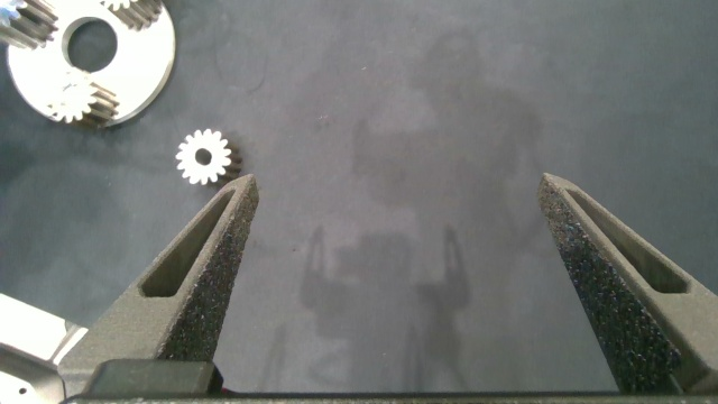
<question>Tell me the width of the smaller gear at (210,162) in the real world. (Unit: meters) Tell me briefly.</question>
<answer>Looks like 0.04 m.</answer>
